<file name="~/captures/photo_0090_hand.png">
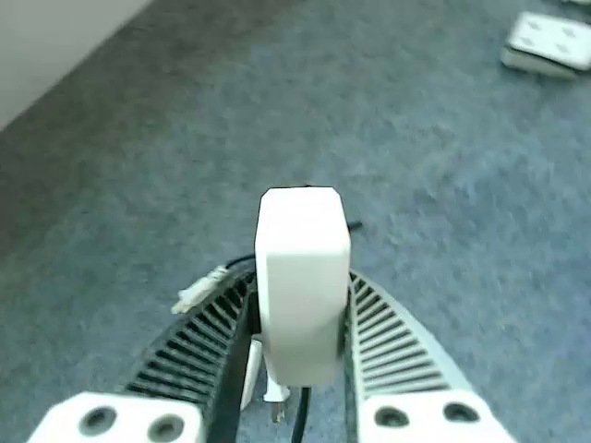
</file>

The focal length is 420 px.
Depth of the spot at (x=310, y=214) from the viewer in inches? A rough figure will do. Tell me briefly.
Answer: Its depth is about 5 inches.
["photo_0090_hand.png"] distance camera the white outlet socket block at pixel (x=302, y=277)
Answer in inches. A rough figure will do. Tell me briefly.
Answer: Around 4 inches.
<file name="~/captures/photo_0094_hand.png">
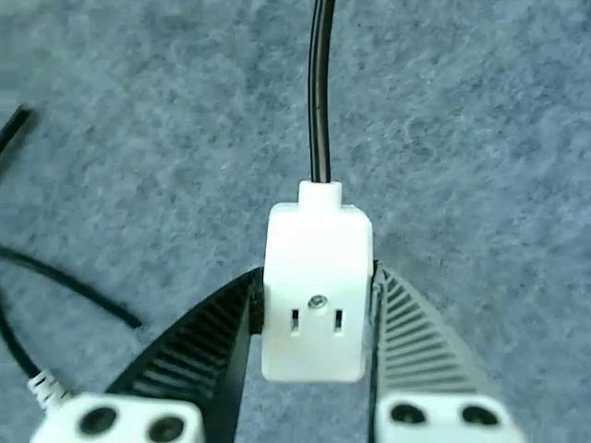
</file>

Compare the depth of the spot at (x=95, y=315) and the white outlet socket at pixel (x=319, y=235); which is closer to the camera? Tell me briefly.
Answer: It's the white outlet socket at pixel (x=319, y=235).
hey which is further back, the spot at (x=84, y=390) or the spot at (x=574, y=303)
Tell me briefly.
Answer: The spot at (x=84, y=390), by depth.
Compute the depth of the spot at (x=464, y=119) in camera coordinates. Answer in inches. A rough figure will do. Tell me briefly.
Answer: Around 6 inches.
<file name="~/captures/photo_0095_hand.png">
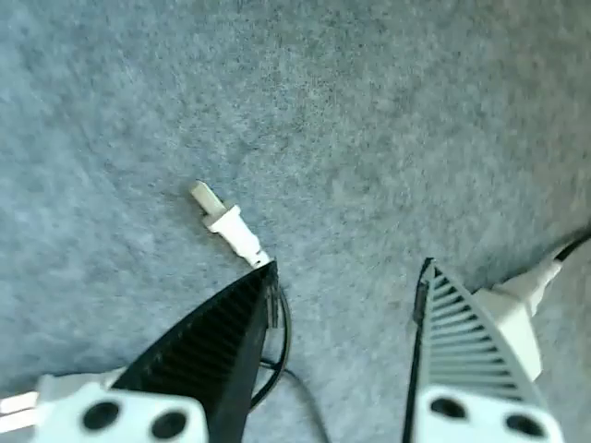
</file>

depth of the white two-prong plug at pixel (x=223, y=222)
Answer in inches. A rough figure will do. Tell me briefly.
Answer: It's about 7 inches away.
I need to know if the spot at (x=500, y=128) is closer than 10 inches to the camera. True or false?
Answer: true
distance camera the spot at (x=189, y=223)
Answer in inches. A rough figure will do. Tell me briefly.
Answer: I'd say 7 inches.
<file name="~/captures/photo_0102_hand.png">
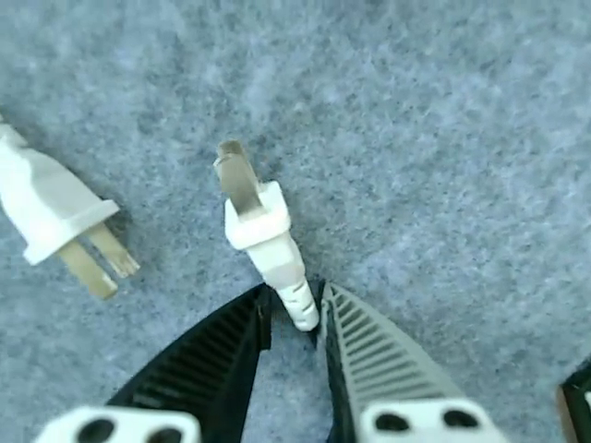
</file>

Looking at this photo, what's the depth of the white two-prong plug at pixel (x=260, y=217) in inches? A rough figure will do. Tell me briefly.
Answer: The white two-prong plug at pixel (x=260, y=217) sits about 4 inches away.
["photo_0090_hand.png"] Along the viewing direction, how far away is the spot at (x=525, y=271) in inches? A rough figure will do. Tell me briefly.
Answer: Roughly 11 inches.
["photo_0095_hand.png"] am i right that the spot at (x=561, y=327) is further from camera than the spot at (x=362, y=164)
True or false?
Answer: true
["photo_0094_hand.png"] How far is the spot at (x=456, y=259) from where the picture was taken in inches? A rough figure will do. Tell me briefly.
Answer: It's roughly 6 inches from the lens.
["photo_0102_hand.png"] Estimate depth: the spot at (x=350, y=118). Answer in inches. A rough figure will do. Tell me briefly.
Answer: Its depth is about 4 inches.
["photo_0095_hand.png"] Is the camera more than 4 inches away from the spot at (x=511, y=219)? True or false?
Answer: true
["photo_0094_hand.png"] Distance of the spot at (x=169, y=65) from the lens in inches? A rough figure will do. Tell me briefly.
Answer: 6 inches, roughly.
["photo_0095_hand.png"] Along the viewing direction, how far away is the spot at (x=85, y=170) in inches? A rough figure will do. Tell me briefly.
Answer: Depth: 7 inches.
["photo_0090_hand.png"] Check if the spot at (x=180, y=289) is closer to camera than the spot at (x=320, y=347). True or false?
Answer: false
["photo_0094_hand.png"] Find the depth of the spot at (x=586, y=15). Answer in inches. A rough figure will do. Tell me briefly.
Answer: 5 inches, roughly.
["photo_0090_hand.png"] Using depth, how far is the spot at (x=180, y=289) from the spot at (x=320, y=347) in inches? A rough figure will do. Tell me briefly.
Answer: I'd say 10 inches.
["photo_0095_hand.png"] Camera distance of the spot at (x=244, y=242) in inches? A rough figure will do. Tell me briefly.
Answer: 7 inches from the camera.
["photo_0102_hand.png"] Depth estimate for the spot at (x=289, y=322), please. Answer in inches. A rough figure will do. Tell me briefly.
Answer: I'd estimate 5 inches.
